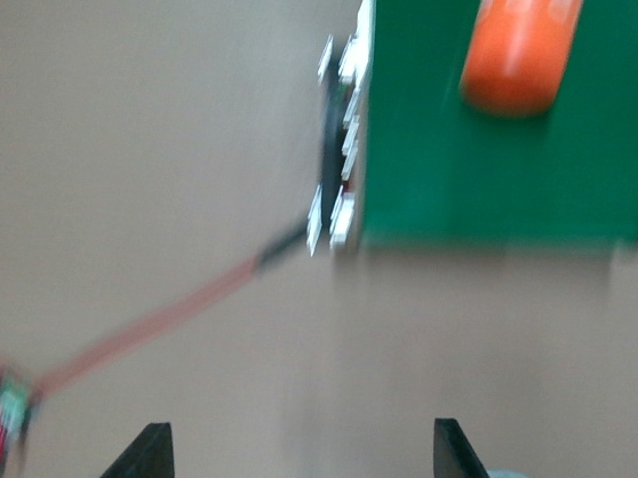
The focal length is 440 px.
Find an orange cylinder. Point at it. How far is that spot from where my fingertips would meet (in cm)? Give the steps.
Where the fingertips would meet: pixel (306, 431), depth ≈ 16.4 cm
Orange cylinder: pixel (519, 49), depth ≈ 20.4 cm
Forward = object depth − fingertip depth = 20.4 − 16.4 = 4.0 cm
Right of the fingertips ≈ 9.7 cm
Down from the fingertips ≈ -16.2 cm
Total distance = √(forward² + right² + down²) = √(4.0² + 9.7² + (-16.2)²) = 19.3 cm
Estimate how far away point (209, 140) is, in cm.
31.5
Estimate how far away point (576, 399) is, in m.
0.301
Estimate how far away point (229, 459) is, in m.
0.315
